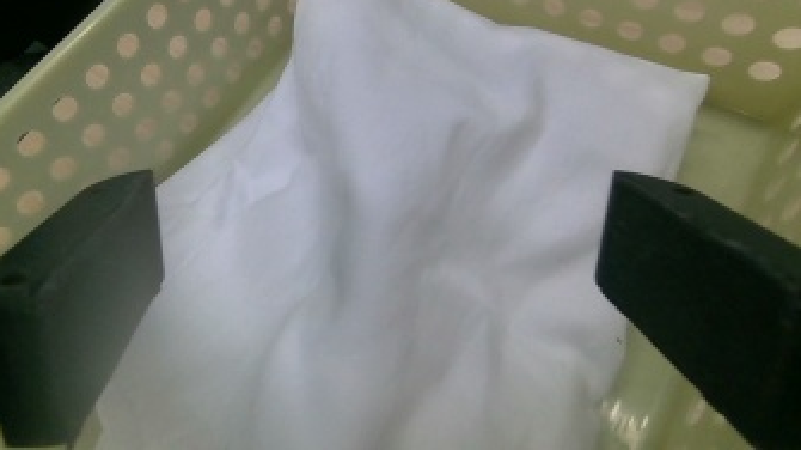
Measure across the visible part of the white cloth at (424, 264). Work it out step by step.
Real size ≈ 17.1 cm
Endpoints: (164, 182), (624, 327)
Size in the image = √((624 − 164)² + (327 − 182)²) = 482 px
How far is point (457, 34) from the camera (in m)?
0.196
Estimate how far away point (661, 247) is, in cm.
8.0
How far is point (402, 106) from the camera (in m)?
0.161
